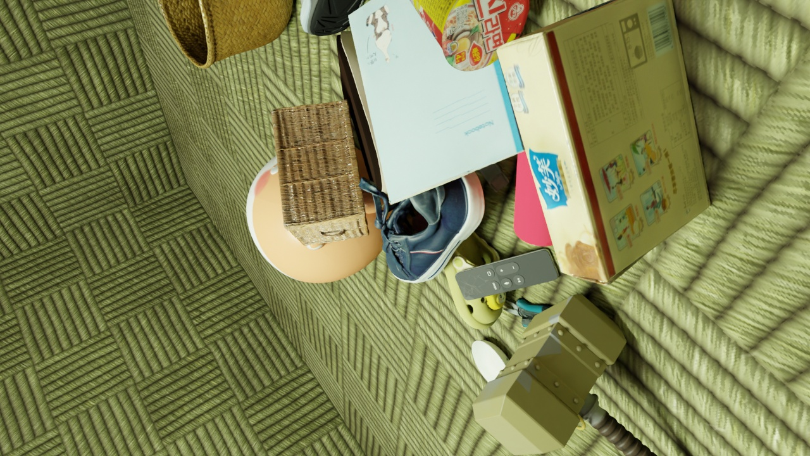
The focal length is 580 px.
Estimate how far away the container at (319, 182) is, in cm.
86.7
